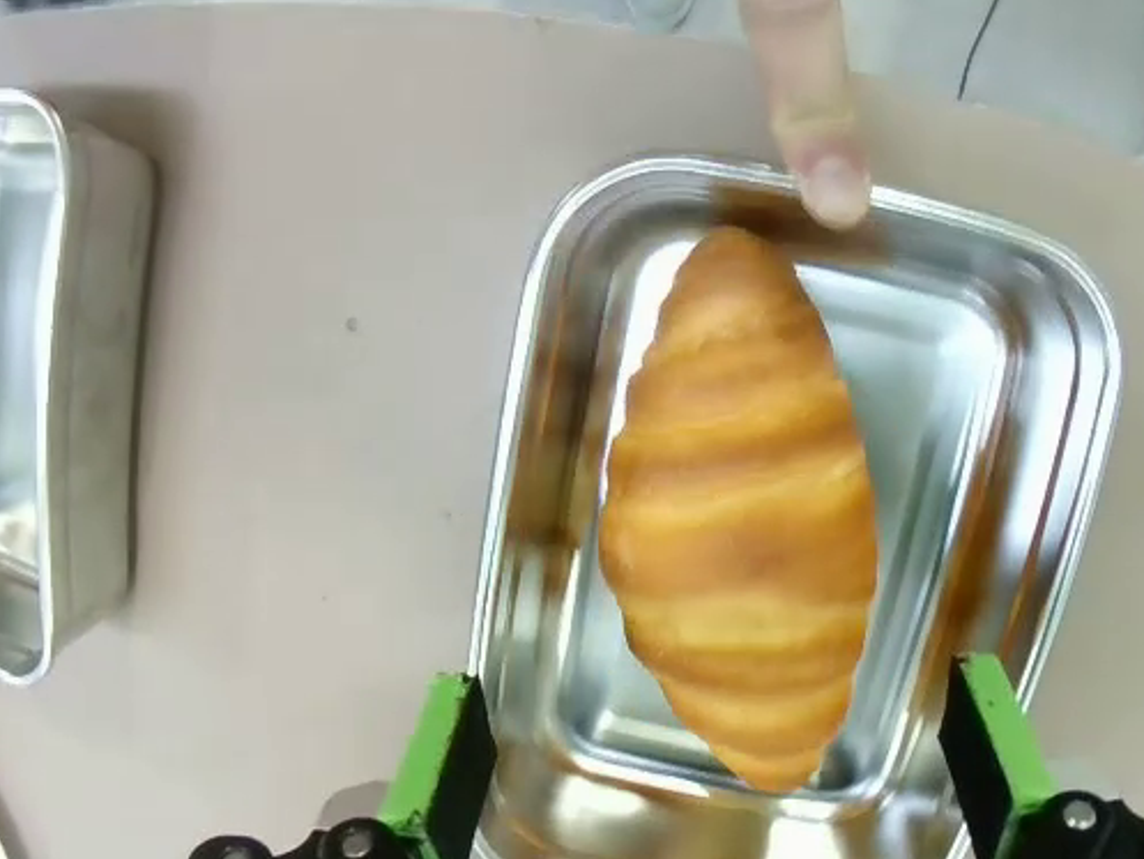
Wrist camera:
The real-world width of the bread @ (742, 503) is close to 6.1 cm.
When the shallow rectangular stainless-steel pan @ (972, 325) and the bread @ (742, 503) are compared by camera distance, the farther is the shallow rectangular stainless-steel pan.
